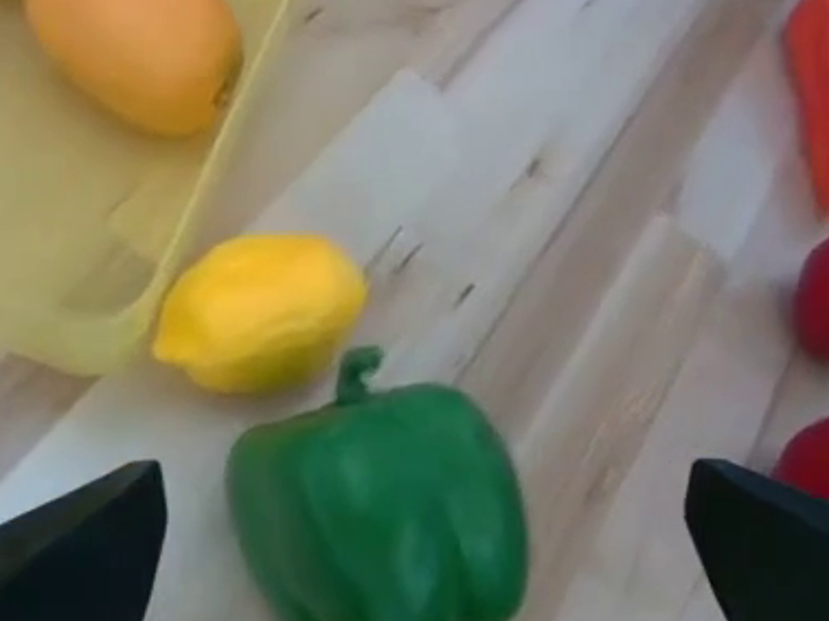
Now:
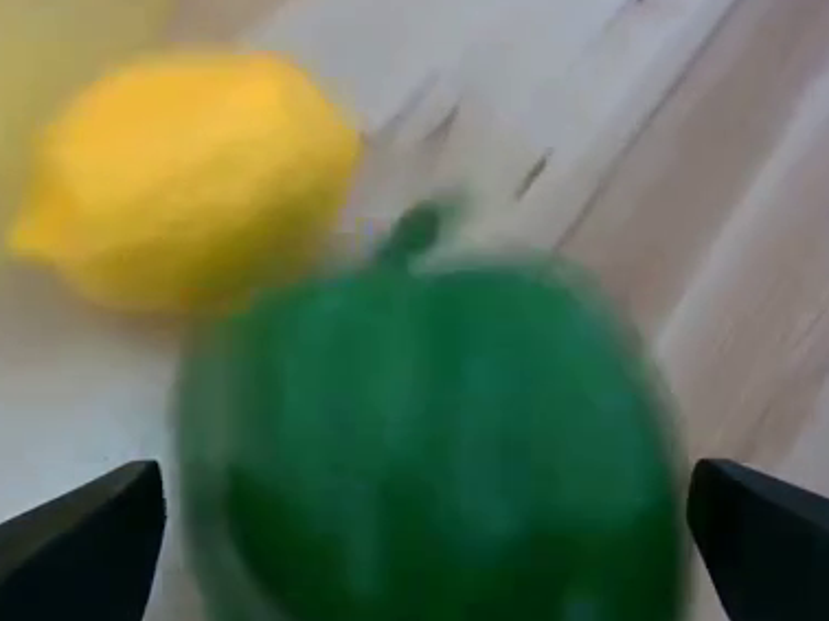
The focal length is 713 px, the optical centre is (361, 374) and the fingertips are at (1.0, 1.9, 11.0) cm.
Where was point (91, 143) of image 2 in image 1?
[217, 299]
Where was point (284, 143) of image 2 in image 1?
[328, 298]
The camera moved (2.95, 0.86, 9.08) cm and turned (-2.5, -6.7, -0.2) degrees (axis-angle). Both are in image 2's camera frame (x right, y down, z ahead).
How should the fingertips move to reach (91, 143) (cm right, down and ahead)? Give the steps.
In image 1: (217, 299)
Lens distortion: small
Corrected for the turn = (217, 299) rotated by (2.5, 6.7, 0.2) degrees = (302, 268)
Shift in x = 302 - 91 = 211 px
Pixels from centre = 302 - 361 = -59 px
Depth = (focal length × move right - pixels from centre × move ahead) / shift = (713 × 2.95 - (-59) × 9.08) / 211 = (2103.35 - (-535.72)) / 211 = 2639.07 / 211 = 12.5 cm
Right of the camera = (x - centre x) × depth / focal length = (91 - 361) × 12.5 / 713 = -4.7 cm
Down from the camera = (y - centre y) × depth / focal length = (143 - 374) × 12.5 / 713 = -4.0 cm
Offset = (right, down, depth) - fingertips = (-4.7, -4.0, 12.5) - (1.0, 1.9, 11.0) = (-5.7, -5.9, 1.5) cm
Would closing now pinch that exact spot? no
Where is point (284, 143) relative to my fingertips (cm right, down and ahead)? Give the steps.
In image 1: (328, 298)
Lens distortion: small
Corrected for the turn = (328, 298) rotated by (2.5, 6.7, 0.2) degrees = (412, 266)
Shift in x = 412 - 284 = 128 px
Pixels from centre = 412 - 361 = 51 px
Depth = (focal length × move right - pixels from centre × move ahead) / shift = (713 × 2.95 - 51 × 9.08) / 128 = (2103.35 - 463.08) / 128 = 1640.27 / 128 = 12.8 cm
Right of the camera = (x - centre x) × depth / focal length = (284 - 361) × 12.8 / 713 = -1.4 cm
Down from the camera = (y - centre y) × depth / focal length = (143 - 374) × 12.8 / 713 = -4.1 cm
Offset = (right, down, depth) - fingertips = (-1.4, -4.1, 12.8) - (1.0, 1.9, 11.0) = (-2.4, -6.0, 1.8) cm
Would closing now pinch that exact spot? no
